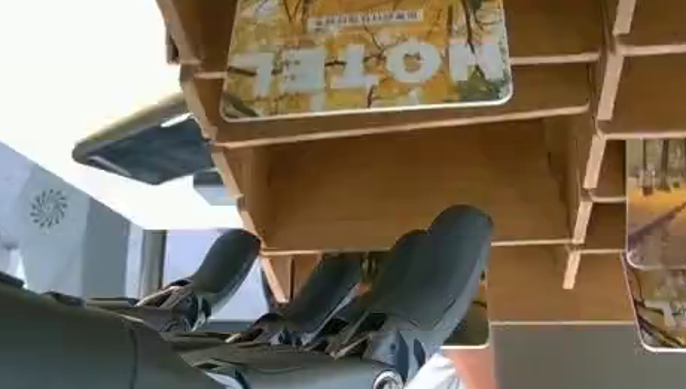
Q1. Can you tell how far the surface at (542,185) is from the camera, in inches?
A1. About 8.3 inches.

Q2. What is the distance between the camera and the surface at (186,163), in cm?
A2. I'd estimate 45.9 centimetres.

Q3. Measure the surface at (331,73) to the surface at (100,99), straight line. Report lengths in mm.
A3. 303 millimetres or so.

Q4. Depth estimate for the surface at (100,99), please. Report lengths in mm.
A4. 389 millimetres.

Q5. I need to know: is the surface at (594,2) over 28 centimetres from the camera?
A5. no

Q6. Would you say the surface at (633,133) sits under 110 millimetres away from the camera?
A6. no

